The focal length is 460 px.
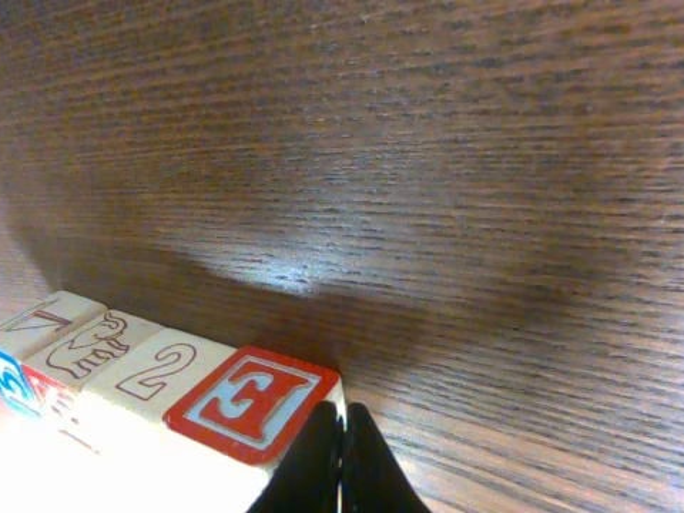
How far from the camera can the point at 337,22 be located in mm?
71

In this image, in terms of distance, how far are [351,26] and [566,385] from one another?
0.068 m

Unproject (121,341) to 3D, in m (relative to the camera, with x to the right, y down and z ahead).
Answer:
(-0.063, 0.024, 0.131)

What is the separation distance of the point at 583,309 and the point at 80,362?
0.121 m

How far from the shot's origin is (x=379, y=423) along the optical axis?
0.107m

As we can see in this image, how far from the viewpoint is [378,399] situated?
10.4cm

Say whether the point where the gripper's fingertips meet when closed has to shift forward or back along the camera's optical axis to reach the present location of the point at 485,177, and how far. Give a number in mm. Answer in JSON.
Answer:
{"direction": "back", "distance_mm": 25}

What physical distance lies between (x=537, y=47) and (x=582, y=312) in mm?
39

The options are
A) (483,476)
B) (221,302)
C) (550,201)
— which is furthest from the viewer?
(221,302)

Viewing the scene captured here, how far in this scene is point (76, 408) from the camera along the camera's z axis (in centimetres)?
11.9

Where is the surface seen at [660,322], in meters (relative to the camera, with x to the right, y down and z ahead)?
(0.046, 0.010, 0.066)

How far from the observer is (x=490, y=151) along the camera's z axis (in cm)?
6.8

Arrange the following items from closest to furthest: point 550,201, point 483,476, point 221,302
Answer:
1. point 550,201
2. point 483,476
3. point 221,302

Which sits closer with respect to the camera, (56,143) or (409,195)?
(409,195)

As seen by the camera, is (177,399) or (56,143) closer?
(177,399)

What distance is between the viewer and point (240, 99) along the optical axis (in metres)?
0.087

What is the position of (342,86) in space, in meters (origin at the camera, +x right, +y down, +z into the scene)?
(0.000, -0.028, 0.075)

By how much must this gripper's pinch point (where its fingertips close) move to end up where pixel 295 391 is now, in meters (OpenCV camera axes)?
(-0.009, -0.005, 0.008)

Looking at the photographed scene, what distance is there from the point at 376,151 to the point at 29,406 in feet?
0.443

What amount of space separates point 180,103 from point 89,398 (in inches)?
2.90

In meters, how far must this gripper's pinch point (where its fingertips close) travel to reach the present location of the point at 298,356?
0.022

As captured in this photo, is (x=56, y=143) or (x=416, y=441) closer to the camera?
(x=416, y=441)

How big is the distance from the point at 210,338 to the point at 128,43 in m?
0.075

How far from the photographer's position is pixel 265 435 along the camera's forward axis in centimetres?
9.2

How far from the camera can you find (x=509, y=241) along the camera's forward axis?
0.073 meters

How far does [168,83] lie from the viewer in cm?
9.4

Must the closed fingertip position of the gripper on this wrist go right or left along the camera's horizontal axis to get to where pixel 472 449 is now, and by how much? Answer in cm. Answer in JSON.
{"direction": "right", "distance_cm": 2.8}
